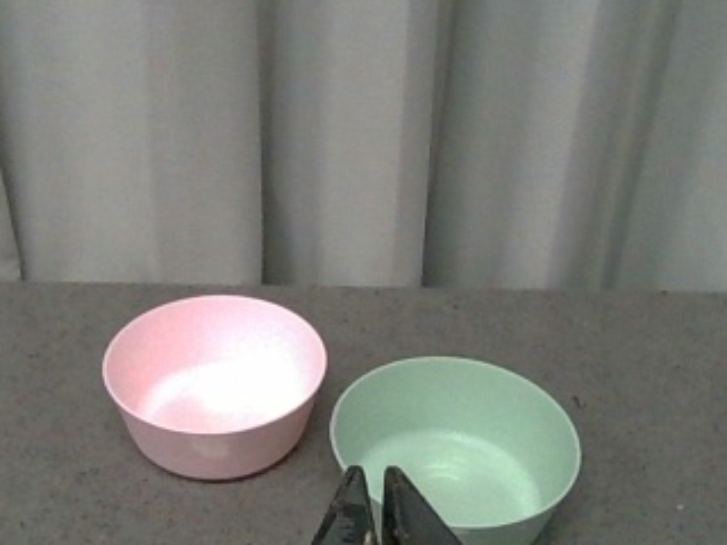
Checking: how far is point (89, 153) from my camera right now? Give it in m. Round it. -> Roughly 0.58 m.
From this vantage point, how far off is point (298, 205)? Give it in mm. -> Roughly 626 mm.
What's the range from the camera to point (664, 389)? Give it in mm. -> Roughly 560 mm.
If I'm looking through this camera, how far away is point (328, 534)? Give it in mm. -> Roughly 85 mm.
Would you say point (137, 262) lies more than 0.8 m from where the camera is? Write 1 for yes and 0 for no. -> 0
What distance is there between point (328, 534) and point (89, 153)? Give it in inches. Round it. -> Roughly 21 in.
